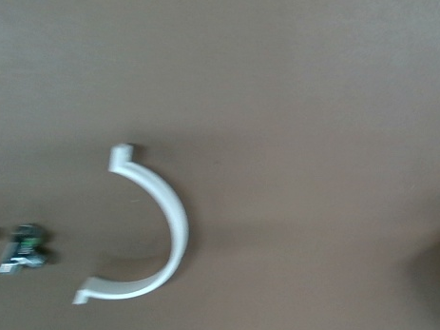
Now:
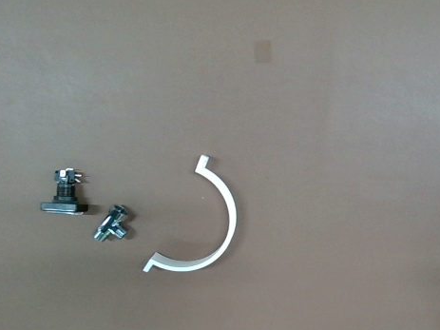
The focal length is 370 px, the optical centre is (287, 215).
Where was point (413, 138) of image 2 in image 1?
[416, 80]
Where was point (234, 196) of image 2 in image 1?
[176, 192]
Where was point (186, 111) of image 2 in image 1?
[83, 84]
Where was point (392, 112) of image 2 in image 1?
[382, 46]
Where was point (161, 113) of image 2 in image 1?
[47, 91]
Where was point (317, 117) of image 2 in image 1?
[274, 67]
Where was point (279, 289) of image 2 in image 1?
[257, 300]
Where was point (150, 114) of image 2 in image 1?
[33, 94]
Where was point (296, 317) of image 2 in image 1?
[283, 329]
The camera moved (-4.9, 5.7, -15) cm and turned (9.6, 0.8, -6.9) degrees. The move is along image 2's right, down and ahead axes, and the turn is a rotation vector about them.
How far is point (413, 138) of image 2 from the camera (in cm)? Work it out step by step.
Same point in image 1: (416, 80)
Lens distortion: small
With the camera's turn undone = (416, 80) rotated by (-9.6, -0.8, 6.9) degrees = (416, 162)
Disparity in y = 162 − 138 = 24 px
Pixels from centre = 162 − 215 = -53 px
Depth = (focal length × move down − pixels from centre × move ahead) / disparity = (370 × 5.7 − (-53) × (-15)) / 24 = (2109 − 795) / 24 = 1314 / 24 = 54.8 cm
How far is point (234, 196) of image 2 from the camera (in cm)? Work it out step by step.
Same point in image 1: (176, 192)
Lens distortion: small
With the camera's turn undone = (176, 192) rotated by (-9.6, -0.8, 6.9) degrees = (170, 240)
Disparity in x = 170 − 234 = -64 px
Pixels from centre = 170 − 287 = -117 px
Depth = (focal length × move right − pixels from centre × move ahead) / disparity = (370 × (-4.9) − (-117) × (-15)) / (-64) = (-1813 − 1755) / (-64) = -3568 / (-64) = 55.8 cm
